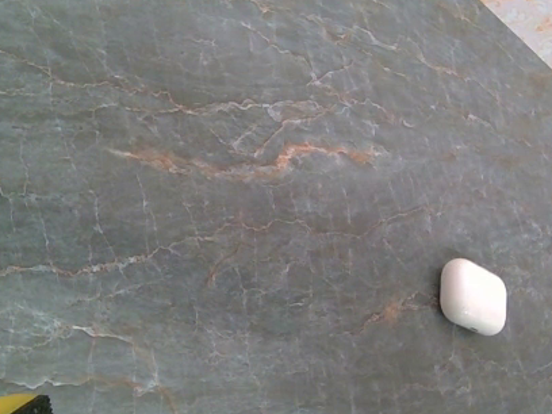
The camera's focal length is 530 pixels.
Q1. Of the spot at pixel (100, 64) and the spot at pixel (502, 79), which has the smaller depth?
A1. spot at pixel (100, 64)

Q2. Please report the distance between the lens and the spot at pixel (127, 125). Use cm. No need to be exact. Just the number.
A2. 25

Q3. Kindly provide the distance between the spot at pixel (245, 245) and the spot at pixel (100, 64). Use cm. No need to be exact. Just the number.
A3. 11

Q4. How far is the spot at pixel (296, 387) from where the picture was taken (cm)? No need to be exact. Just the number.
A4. 26

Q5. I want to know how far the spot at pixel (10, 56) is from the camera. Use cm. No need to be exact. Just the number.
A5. 23

